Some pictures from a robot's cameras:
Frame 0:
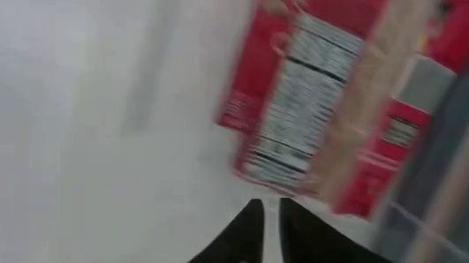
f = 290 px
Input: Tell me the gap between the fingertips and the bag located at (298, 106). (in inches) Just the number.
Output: 3.8
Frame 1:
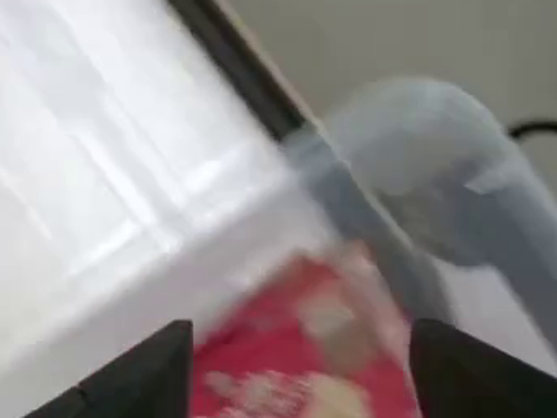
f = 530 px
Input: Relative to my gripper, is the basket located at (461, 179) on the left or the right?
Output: right
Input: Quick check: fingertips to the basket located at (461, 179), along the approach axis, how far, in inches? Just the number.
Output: 4.1
